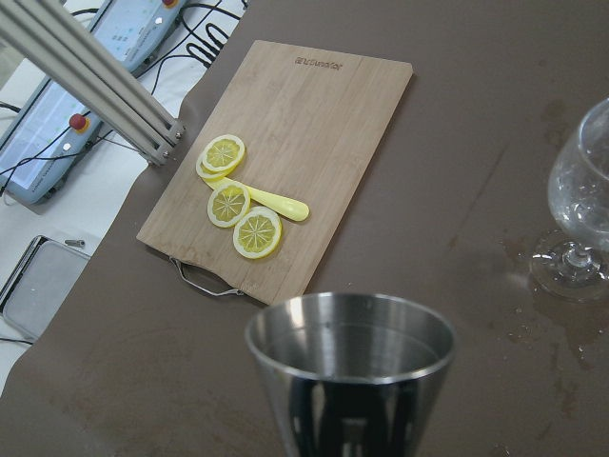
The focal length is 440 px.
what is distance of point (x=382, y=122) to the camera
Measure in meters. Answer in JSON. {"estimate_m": 0.513}
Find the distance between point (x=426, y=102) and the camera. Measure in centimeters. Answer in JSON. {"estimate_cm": 51.8}
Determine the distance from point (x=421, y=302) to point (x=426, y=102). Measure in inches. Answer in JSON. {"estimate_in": 9.4}
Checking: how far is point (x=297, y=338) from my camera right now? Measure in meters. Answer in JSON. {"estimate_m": 0.218}
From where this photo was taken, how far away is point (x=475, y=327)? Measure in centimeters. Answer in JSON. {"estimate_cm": 40.7}
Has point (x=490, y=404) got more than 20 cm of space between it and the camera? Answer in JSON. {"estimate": true}
